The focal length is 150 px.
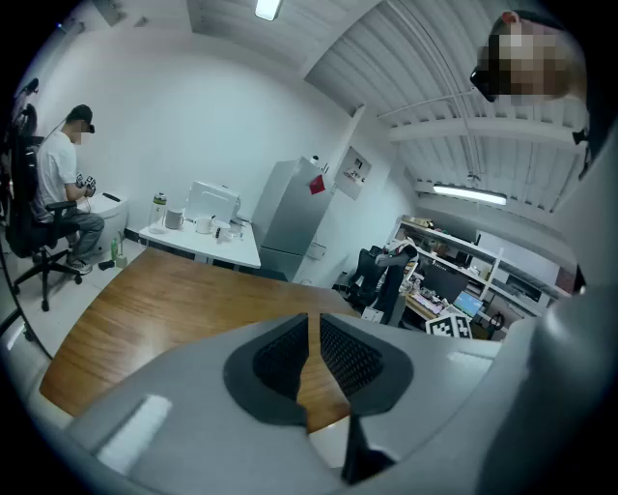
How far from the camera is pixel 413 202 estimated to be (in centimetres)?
312.6

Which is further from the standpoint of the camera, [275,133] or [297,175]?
[275,133]

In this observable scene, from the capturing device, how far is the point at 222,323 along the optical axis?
0.347 meters

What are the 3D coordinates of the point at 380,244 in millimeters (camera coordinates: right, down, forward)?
(1484, -40, 2888)

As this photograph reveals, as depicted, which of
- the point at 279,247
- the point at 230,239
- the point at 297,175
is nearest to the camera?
the point at 230,239

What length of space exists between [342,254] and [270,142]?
73.96 inches

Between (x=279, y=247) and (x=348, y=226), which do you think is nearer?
(x=279, y=247)

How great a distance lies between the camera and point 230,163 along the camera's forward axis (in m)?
1.381

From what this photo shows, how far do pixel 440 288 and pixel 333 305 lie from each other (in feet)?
6.861

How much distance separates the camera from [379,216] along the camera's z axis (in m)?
2.612

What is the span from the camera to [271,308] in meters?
0.507

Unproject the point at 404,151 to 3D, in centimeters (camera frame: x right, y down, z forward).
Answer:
(178.7, -180.7, 221.1)

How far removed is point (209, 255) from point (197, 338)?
430 millimetres

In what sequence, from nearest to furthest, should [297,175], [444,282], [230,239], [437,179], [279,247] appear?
[230,239] < [297,175] < [279,247] < [444,282] < [437,179]

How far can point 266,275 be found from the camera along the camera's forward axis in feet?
4.182

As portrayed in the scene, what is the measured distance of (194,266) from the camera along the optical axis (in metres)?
0.498

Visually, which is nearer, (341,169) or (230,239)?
(230,239)

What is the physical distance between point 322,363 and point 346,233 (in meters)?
1.983

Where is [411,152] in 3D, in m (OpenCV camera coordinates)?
(1.891, -1.749, 2.116)

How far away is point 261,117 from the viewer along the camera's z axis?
1311 mm

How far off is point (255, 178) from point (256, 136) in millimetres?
489

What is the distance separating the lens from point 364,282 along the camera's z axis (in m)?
2.076

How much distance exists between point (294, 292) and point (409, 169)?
3597 millimetres
